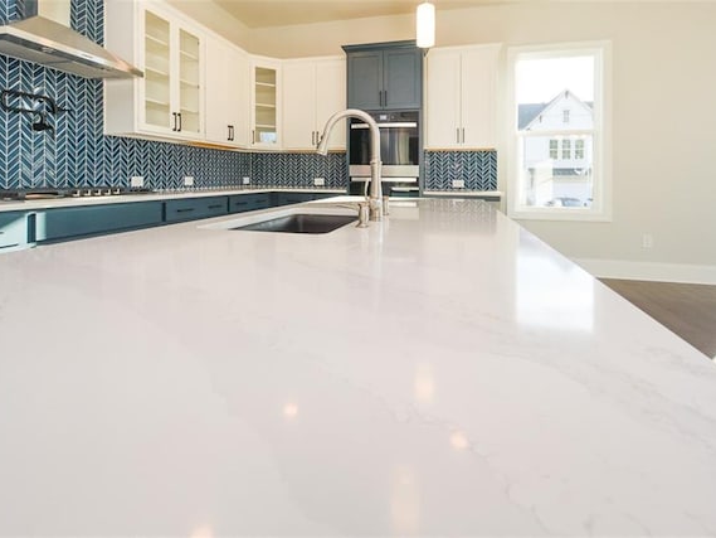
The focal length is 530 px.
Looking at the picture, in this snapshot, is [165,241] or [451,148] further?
[451,148]

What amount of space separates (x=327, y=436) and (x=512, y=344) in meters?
0.24

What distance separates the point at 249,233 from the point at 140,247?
300 millimetres

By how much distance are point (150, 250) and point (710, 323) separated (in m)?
3.99

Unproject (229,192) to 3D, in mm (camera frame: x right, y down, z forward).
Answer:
(-1139, -680, 4699)

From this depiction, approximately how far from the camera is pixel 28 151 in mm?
3243

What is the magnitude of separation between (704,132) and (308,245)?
5.28 meters

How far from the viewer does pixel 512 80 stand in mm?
5365

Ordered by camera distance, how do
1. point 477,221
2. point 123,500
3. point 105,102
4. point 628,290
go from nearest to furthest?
1. point 123,500
2. point 477,221
3. point 105,102
4. point 628,290

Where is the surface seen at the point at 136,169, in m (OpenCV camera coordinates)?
(-1.78, -0.80, 4.25)

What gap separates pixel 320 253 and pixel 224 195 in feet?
12.4

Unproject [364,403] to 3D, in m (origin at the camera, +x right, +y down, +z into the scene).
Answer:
(0.00, 0.09, 0.36)

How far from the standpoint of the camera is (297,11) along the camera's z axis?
216 inches

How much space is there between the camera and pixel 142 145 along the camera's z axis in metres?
4.31

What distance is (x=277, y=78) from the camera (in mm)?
5533

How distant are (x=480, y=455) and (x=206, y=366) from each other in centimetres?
23

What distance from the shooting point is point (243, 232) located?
135 centimetres

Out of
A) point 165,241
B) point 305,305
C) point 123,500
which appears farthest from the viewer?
point 165,241

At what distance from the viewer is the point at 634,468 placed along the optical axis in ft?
0.94

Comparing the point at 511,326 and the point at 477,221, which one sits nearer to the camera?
the point at 511,326

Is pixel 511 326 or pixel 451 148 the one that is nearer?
pixel 511 326

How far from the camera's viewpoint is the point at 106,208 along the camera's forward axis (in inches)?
123

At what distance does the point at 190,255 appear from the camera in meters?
0.99
